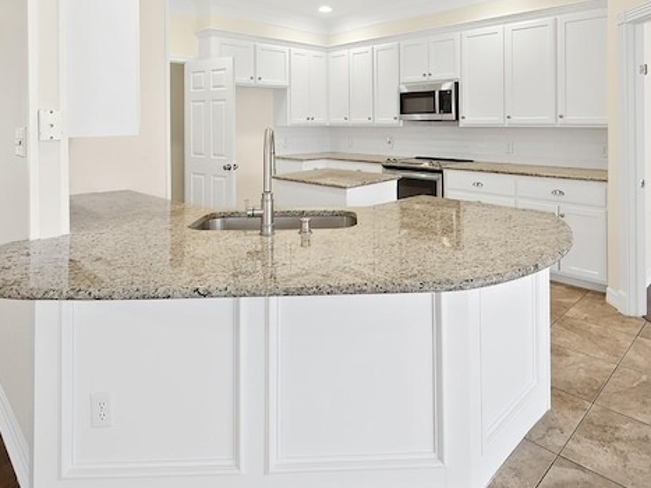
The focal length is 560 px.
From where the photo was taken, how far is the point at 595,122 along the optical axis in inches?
173

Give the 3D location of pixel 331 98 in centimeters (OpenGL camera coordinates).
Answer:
(8, 180, -687)

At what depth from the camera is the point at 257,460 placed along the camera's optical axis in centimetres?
187

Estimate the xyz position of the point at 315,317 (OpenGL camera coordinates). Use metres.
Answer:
(-0.03, -0.24, -1.82)

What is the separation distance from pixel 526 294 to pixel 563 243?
369 mm

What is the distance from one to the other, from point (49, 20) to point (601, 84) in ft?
12.9

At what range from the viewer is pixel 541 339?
2345mm

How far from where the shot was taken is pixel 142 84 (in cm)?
397

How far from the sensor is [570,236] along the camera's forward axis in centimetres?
201

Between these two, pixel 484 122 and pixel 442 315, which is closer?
pixel 442 315

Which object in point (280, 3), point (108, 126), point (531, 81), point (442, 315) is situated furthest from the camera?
point (280, 3)

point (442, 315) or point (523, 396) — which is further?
point (523, 396)

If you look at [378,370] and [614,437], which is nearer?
[378,370]

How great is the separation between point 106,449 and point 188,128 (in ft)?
14.1

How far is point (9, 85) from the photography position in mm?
2340

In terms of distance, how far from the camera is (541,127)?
4.94m

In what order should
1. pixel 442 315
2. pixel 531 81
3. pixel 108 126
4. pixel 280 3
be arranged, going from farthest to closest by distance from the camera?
1. pixel 280 3
2. pixel 531 81
3. pixel 108 126
4. pixel 442 315

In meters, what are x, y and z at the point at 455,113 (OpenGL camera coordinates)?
(1.29, 1.30, -5.45)

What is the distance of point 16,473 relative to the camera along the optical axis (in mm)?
2185

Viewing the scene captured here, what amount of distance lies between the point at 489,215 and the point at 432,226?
1.17 ft

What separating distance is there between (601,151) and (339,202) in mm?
2467

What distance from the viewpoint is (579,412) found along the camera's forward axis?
250 cm

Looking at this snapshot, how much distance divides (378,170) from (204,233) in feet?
12.8
